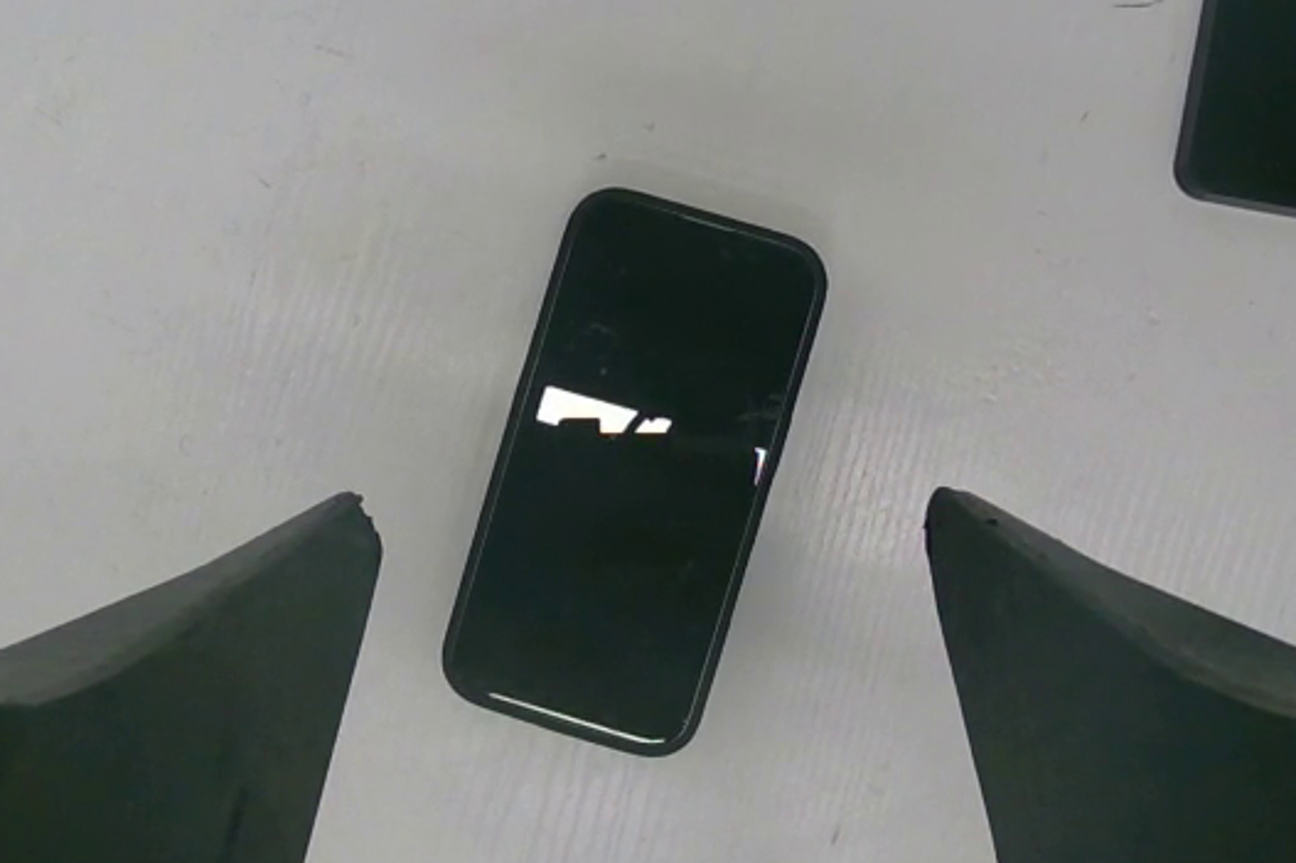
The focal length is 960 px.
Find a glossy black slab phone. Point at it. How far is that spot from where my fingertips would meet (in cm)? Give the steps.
Where the fingertips would meet: pixel (650, 514), depth ≈ 14.9 cm
Glossy black slab phone: pixel (633, 500), depth ≈ 26.7 cm
Forward = object depth − fingertip depth = 26.7 − 14.9 = 11.8 cm
Right of the fingertips ≈ -0.6 cm
Down from the fingertips ≈ 1.0 cm
Total distance = √(forward² + right² + down²) = √(11.8² + (-0.6)² + 1.0²) = 11.9 cm
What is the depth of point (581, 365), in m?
0.269
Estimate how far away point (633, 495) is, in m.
0.267
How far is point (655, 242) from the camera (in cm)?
26.8
